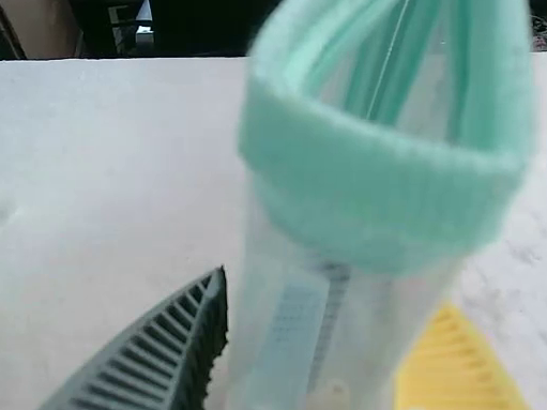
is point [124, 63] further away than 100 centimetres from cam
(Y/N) N
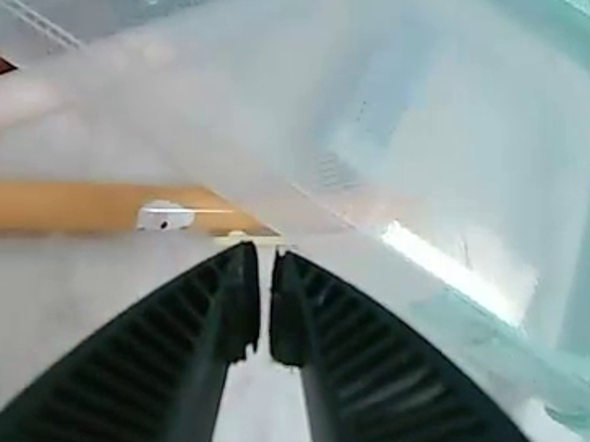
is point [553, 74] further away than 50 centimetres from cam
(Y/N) N
